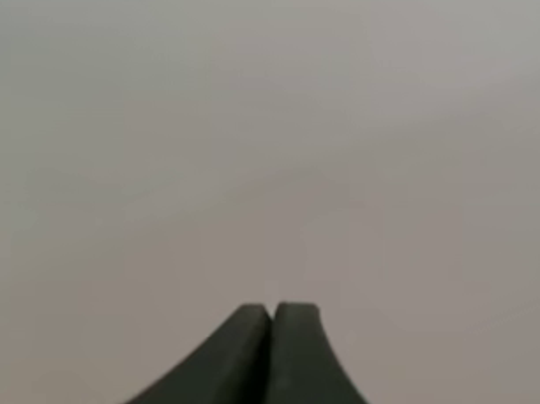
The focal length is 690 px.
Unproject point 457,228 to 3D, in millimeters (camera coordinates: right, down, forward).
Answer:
(111, 16, 396)

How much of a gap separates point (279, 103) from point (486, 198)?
0.131 meters

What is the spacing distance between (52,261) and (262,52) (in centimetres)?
20.4

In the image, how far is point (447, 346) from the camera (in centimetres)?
43.1

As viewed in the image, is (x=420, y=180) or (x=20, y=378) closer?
(x=420, y=180)

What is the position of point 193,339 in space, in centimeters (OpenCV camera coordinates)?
(-4.9, 9.1, 47.2)

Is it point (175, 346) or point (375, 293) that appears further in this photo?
point (175, 346)

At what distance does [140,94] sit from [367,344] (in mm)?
210

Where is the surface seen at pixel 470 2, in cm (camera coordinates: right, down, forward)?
(10.4, -10.4, 34.1)

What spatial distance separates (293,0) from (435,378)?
0.255 m

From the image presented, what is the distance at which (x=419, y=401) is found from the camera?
454mm

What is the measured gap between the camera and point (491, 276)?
1.326 ft

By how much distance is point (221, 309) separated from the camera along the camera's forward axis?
456mm

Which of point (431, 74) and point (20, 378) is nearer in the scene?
point (431, 74)

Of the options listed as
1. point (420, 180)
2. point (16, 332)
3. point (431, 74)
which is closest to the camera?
point (431, 74)

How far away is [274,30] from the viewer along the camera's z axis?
37.0cm

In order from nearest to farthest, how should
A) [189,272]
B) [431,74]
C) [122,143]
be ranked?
[431,74] → [122,143] → [189,272]

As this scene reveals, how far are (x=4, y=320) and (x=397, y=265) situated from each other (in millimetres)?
275

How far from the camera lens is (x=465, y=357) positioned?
0.432 metres

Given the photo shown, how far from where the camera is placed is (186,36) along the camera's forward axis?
0.382 meters

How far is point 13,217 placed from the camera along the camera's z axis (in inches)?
18.12

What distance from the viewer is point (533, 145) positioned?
36.5 centimetres

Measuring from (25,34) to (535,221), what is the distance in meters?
0.312
